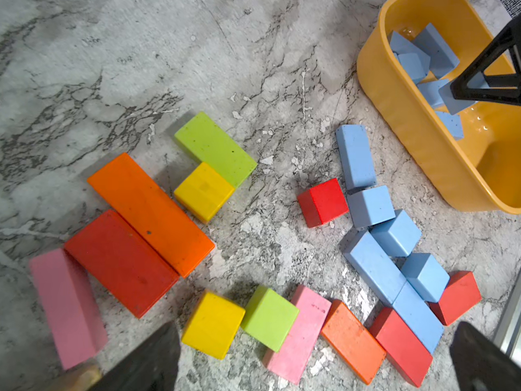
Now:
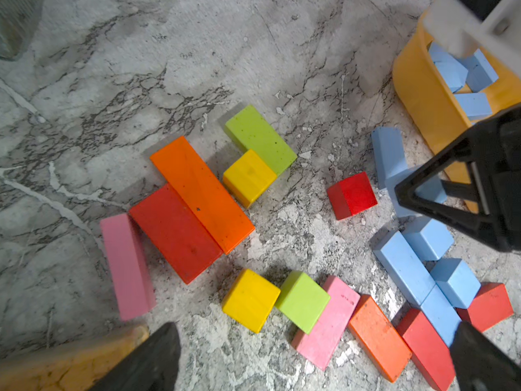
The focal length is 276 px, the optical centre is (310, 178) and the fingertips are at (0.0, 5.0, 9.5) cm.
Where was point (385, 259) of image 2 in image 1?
[355, 262]
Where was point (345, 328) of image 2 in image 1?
[318, 337]
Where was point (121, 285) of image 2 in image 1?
[59, 328]
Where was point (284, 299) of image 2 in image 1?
[250, 318]
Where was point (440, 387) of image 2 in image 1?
[414, 381]
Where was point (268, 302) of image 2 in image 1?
[232, 324]
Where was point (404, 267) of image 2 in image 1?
[374, 268]
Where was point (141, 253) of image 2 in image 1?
[84, 288]
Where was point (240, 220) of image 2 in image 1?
[197, 238]
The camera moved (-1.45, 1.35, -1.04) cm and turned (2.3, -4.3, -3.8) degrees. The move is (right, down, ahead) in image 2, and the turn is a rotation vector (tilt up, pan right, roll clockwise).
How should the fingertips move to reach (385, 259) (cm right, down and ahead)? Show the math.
In image 1: (355, 262)
Lens distortion: small
Without the rotation = (355, 262) rotated by (-2.3, 4.3, 3.8) degrees = (371, 279)
Parallax in y = 279 − 259 = 20 px
Pixels from centre = 279 − 178 = 101 px
Depth = (focal length × move down − pixels from centre × move ahead) / parallax = (276 × 1.35 − 101 × (-1.04)) / 20 = (372.6 − (-105.04)) / 20 = 477.64 / 20 = 23.9 cm
Right of the camera ≈ 6.5 cm
Down from the camera ≈ 6.6 cm
Offset = (right, down, depth) − fingertips = (6.5, 6.6, 23.9) − (0.0, 5.0, 9.5) = (6.5, 1.6, 14.4) cm
If I closed now, would that point be between the fingertips? no
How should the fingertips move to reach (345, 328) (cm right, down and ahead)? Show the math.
In image 1: (318, 337)
Lens distortion: small
Without the rotation = (318, 337) rotated by (-2.3, 4.3, 3.8) degrees = (328, 354)
Parallax in y = 354 − 328 = 26 px
Pixels from centre = 354 − 178 = 176 px
Depth = (focal length × move down − pixels from centre × move ahead) / parallax = (276 × 1.35 − 176 × (-1.04)) / 26 = (372.6 − (-183.04)) / 26 = 555.64 / 26 = 21.4 cm
Right of the camera ≈ 2.7 cm
Down from the camera ≈ 10.9 cm
Offset = (right, down, depth) − fingertips = (2.7, 10.9, 21.4) − (0.0, 5.0, 9.5) = (2.7, 5.9, 11.9) cm
If I closed now, would that point be between the fingertips? no
